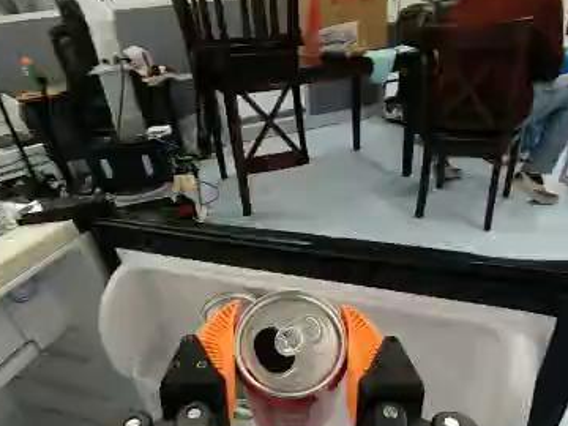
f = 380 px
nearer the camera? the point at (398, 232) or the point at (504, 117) The point at (504, 117).
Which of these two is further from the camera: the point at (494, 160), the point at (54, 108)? The point at (54, 108).
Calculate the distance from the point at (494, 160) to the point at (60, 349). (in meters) 1.82 meters.
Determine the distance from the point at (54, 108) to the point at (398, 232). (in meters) 2.41 meters.
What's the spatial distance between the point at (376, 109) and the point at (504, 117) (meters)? 2.57 meters.
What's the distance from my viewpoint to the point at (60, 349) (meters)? 0.53 meters.
